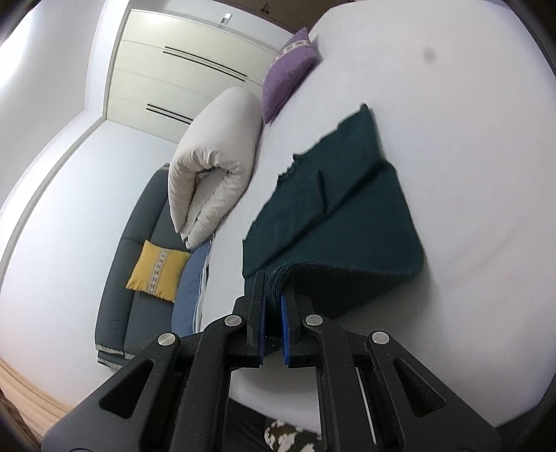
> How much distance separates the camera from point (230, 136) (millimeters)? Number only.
904
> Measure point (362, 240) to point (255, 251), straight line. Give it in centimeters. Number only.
37.7
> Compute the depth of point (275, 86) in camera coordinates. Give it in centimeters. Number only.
85.7
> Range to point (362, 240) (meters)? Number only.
0.298
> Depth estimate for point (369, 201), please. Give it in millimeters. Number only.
308
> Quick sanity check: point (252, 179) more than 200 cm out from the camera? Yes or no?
No
